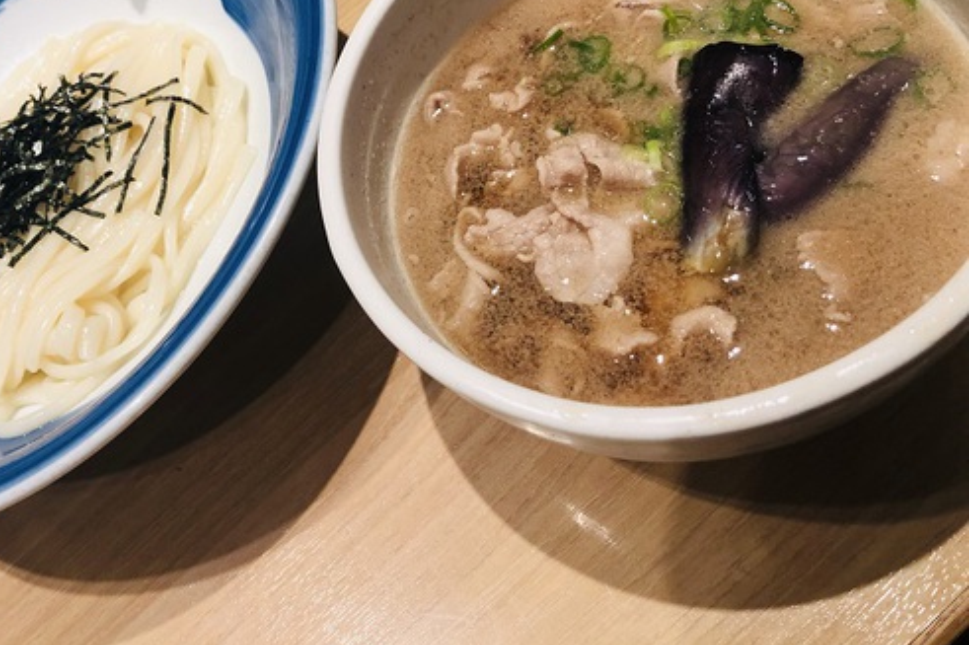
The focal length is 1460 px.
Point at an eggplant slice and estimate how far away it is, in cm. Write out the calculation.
Location: (727, 146)
Edges: (705, 271), (745, 44)
Size in the image = √((745 - 705)² + (271 - 44)²) = 230 px
Physical size ≈ 6.2 cm
Distance = focal length · physical size / size in the image = 1460 · 6.2 / 230 = 39.4 cm
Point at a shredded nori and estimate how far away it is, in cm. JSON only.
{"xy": [34, 172], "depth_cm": 52.7}
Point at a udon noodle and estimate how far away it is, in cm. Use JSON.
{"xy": [77, 273], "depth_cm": 50.6}
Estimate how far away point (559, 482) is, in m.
0.410
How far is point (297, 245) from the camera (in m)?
0.471
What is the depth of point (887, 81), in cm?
39.0
